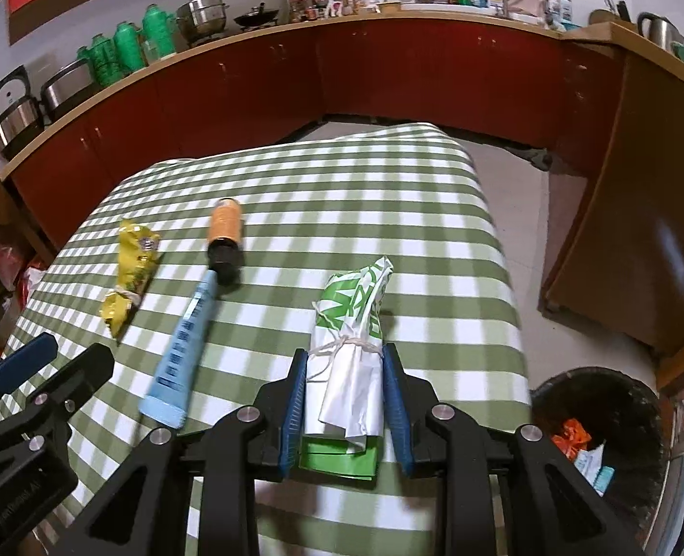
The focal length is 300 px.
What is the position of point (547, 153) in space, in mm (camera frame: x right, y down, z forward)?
(1098, -674, 1214)

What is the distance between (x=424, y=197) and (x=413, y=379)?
0.155m

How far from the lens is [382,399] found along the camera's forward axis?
0.330 ft

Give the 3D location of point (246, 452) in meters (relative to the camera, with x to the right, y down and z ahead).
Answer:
(-0.025, 0.045, 0.064)

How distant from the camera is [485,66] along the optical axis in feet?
3.640

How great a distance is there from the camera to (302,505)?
0.092 m

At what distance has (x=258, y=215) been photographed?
22.3 cm

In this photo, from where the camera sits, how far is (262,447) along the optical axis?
6.7 cm

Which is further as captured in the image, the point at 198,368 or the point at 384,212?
the point at 384,212

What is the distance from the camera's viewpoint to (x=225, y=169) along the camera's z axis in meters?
0.297

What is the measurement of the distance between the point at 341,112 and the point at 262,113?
2.088ft

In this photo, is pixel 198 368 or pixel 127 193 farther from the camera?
pixel 127 193

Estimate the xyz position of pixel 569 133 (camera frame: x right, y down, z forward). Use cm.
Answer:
(79.9, -51.5, 72.8)

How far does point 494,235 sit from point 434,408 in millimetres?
147

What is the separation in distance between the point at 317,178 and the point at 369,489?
229mm

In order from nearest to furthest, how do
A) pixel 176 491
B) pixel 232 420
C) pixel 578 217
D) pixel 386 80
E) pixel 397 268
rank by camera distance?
1. pixel 176 491
2. pixel 232 420
3. pixel 397 268
4. pixel 578 217
5. pixel 386 80

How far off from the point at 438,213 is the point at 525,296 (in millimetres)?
771

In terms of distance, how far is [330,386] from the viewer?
0.095 m

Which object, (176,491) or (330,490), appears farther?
(330,490)

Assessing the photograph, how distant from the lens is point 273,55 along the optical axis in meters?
1.261

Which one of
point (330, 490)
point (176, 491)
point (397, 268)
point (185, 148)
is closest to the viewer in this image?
point (176, 491)

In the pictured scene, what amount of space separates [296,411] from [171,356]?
0.079m

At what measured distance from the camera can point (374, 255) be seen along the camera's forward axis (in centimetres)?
17.7
